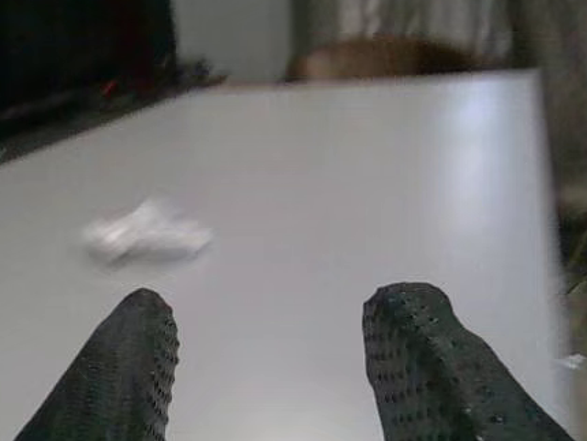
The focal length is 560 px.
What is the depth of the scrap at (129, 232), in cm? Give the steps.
Real span ≈ 10.3 cm
Edge pixels: (81, 236), (206, 227)
Span in the image = √((206 − 81)² + (236 − 227)²) = 125 px
Depth = focal length × real span / span in the image = 560 × 10.3 / 125 = 46.1 cm
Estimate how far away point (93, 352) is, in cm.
7.6
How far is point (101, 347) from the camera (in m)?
0.077
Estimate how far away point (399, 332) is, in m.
0.084
